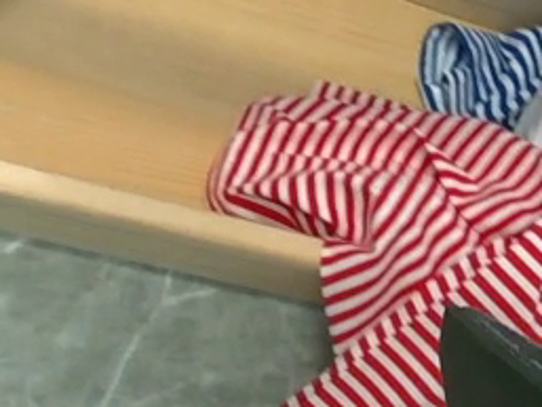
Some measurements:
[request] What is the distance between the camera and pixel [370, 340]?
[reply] around 39.9 centimeters
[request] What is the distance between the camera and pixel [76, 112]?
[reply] around 44.3 centimeters
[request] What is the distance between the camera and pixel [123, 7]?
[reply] around 47.8 centimeters
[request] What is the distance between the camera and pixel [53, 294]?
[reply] around 40.7 centimeters
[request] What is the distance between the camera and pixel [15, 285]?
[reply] around 40.3 centimeters
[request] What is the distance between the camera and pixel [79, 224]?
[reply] around 39.0 centimeters
